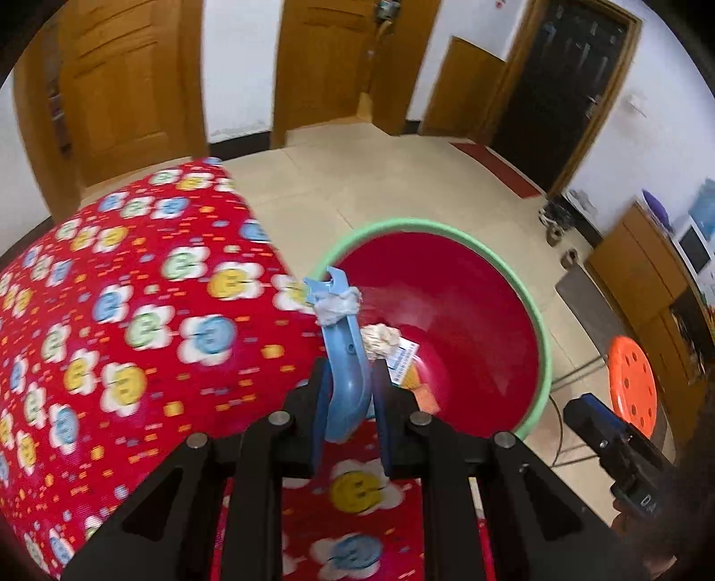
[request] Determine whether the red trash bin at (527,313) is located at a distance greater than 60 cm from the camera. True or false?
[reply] false
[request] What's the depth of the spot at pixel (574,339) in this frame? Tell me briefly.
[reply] Approximately 95.2 cm.
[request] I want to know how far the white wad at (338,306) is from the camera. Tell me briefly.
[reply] Maybe 12.4 cm.
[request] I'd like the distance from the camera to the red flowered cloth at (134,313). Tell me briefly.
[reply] I'd say 15.5 cm.
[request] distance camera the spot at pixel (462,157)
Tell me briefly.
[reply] That's 177.3 cm.
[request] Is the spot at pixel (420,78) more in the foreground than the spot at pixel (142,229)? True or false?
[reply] false
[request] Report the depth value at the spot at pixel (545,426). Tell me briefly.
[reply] I'd estimate 69.9 cm.
